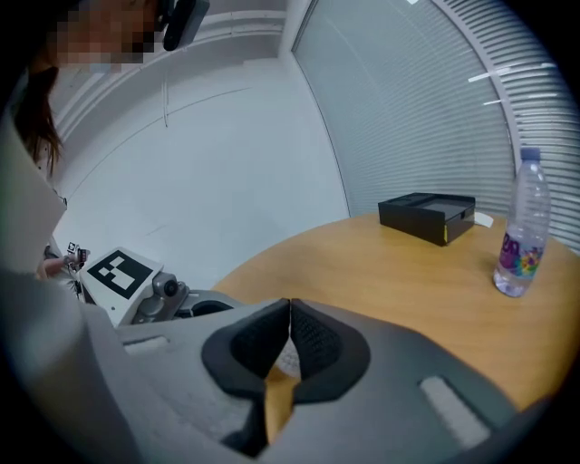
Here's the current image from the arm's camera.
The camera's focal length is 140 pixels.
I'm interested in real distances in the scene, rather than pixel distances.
Measured point to point, the spot at pixel (279, 109) and the spot at pixel (400, 158) are 1.132 m apart.
Between the spot at pixel (404, 182) and the spot at pixel (306, 144), the object deeper in the scene is the spot at pixel (306, 144).
The depth of the spot at pixel (290, 180) exceeds that of the spot at pixel (400, 158) by 0.603 m.
In camera coordinates, the spot at pixel (279, 109) has a depth of 1.032 m.
The vector from the spot at pixel (179, 253) to the spot at pixel (404, 182) has a length of 1.790 m.
